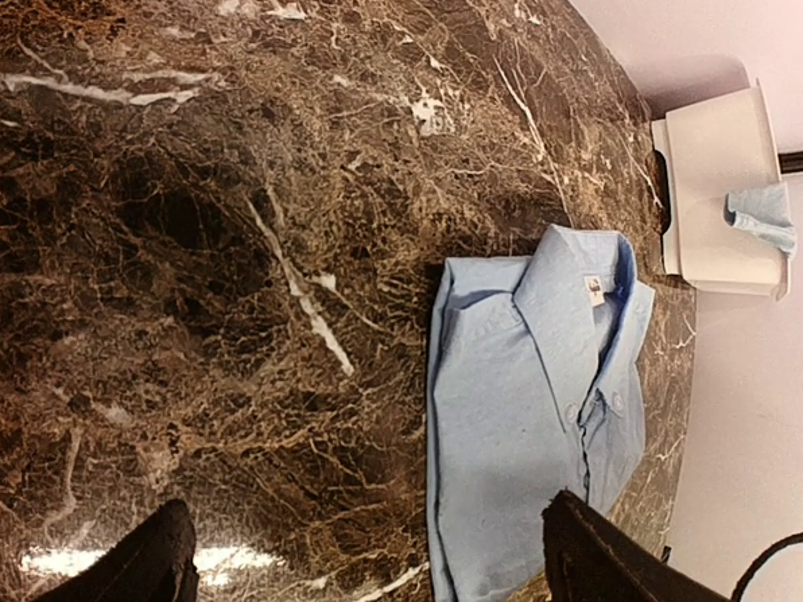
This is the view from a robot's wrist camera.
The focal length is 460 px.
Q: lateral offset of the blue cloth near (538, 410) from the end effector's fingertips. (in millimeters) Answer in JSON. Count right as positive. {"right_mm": 98}
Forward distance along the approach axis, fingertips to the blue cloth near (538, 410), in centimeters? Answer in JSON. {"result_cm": 13.0}
